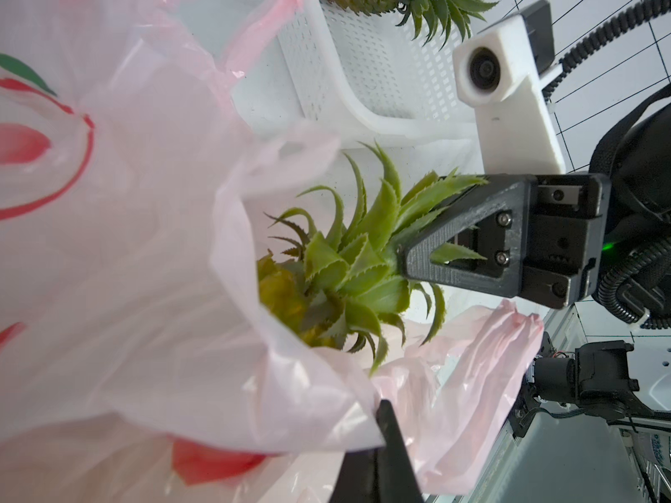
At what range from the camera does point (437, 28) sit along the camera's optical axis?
0.338 metres

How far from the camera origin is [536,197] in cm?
15.1

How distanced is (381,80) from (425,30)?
0.076 metres

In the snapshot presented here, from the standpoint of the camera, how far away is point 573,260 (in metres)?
0.143

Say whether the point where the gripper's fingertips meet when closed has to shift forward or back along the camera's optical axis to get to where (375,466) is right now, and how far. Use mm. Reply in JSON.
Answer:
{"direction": "back", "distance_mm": 28}

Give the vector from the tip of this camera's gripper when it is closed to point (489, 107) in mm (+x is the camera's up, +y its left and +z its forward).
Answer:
(131, -80, 63)

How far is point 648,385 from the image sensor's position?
0.982 feet

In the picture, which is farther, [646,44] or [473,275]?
[646,44]

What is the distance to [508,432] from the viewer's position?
15.05 inches

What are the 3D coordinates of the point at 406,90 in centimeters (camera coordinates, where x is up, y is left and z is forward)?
(21.1, -10.1, 38.5)

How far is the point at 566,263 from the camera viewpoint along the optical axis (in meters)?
0.145

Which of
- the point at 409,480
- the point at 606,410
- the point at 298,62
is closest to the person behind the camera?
the point at 409,480

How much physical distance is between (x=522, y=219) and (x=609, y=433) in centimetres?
76.2

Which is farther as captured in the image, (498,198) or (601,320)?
(601,320)

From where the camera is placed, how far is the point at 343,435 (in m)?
0.084

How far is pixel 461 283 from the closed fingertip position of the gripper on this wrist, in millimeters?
87

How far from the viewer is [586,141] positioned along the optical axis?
523mm

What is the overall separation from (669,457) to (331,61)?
979 mm

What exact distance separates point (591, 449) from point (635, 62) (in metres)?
0.691

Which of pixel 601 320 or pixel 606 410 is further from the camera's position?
pixel 601 320

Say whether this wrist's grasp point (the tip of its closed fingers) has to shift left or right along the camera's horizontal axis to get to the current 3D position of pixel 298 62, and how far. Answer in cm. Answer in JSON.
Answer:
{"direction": "left", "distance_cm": 4.6}

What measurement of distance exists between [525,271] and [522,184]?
1.96 inches

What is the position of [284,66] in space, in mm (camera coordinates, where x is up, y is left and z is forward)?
(178, 49, 300)

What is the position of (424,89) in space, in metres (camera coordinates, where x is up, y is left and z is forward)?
(0.202, -0.120, 0.364)

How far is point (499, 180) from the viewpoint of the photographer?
0.483 feet

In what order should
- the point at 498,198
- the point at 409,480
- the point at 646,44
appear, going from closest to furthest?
the point at 409,480, the point at 498,198, the point at 646,44

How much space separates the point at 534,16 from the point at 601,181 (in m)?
0.084
